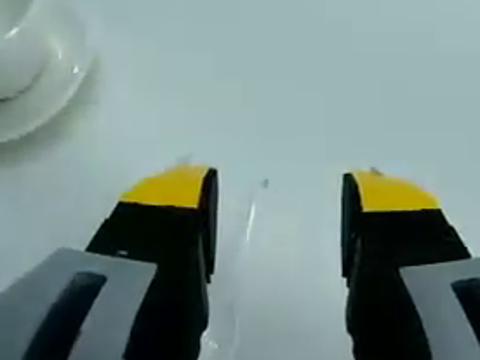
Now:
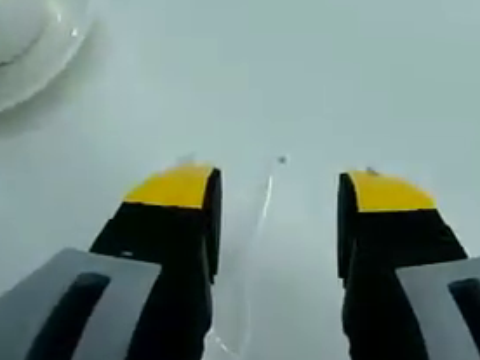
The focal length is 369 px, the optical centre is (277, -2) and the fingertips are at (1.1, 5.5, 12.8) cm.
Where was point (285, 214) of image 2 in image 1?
[270, 235]
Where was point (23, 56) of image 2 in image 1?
[26, 91]
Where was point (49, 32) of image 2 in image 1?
[50, 68]
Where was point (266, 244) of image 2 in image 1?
[252, 263]
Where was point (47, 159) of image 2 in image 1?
[50, 185]
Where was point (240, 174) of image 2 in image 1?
[233, 184]
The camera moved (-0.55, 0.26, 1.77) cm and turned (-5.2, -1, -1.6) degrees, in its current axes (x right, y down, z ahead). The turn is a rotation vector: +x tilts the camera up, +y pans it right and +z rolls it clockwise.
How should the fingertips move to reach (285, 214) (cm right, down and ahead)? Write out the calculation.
Match in image 1: (270, 235)
Lens distortion: too large to triangulate
Estimated depth ≈ 15.9 cm
Right of the camera ≈ 0.4 cm
Down from the camera ≈ 10.6 cm
From the fingertips = (right, down, depth) - fingertips = (0.4, 10.6, 15.9) - (1.1, 5.5, 12.8) = (-0.7, 5.1, 3.1) cm
Between the fingers? no
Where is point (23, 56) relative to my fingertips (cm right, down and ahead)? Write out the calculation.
Match in image 1: (26, 91)
Lens distortion: too large to triangulate
Estimated depth ≈ 19.8 cm
Right of the camera ≈ -16.8 cm
Down from the camera ≈ 3.8 cm
From the fingertips = (right, down, depth) - fingertips = (-16.8, 3.8, 19.8) - (1.1, 5.5, 12.8) = (-17.9, -1.7, 7.0) cm
Between the fingers? no
